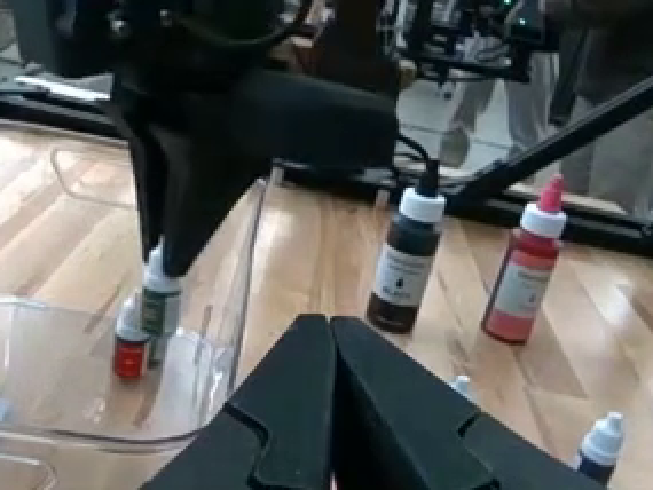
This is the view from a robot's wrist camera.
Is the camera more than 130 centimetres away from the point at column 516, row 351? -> no
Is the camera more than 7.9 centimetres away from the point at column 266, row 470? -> no
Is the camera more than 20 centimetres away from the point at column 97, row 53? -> yes
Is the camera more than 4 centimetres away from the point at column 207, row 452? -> yes
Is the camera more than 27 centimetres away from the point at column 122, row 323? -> yes
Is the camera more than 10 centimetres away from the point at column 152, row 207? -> yes
